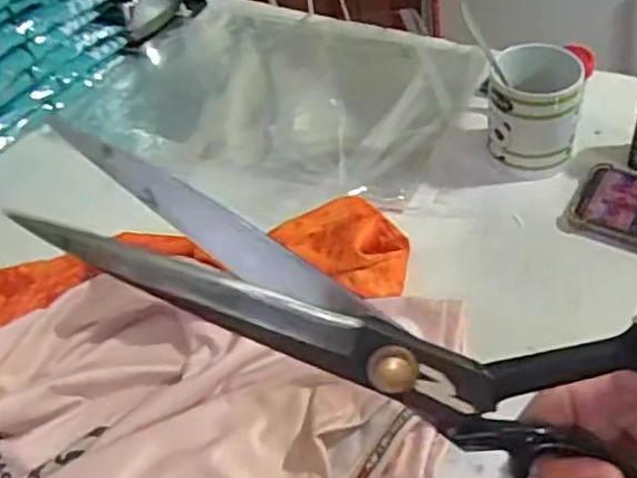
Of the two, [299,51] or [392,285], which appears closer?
[392,285]

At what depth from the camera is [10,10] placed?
70.2cm

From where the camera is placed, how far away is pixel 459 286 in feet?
1.772

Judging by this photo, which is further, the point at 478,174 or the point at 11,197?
the point at 11,197

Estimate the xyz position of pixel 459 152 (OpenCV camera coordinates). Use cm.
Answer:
(13.8, -8.5, 65.2)

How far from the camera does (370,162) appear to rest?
2.147 ft

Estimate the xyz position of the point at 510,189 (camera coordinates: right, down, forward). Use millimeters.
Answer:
(176, -46, 609)

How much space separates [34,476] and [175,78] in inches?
21.09

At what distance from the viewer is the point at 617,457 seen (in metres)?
0.277

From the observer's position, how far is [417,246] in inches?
22.41

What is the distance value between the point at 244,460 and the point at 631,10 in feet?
5.969

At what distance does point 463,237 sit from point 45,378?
13.73 inches

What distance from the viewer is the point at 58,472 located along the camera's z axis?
1.556 ft

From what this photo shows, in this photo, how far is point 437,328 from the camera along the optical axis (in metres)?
0.506

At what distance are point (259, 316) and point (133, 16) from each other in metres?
0.694

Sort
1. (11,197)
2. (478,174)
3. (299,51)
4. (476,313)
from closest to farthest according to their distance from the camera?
(476,313), (478,174), (11,197), (299,51)

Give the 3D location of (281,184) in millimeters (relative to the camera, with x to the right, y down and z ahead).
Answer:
(-33, -52, 644)

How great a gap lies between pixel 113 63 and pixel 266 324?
64.9cm

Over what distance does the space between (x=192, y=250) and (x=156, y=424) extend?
13.6cm

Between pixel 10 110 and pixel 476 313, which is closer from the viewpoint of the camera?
pixel 476 313

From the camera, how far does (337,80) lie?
2.382ft

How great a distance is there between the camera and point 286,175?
64.4cm

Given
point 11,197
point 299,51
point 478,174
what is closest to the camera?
point 478,174
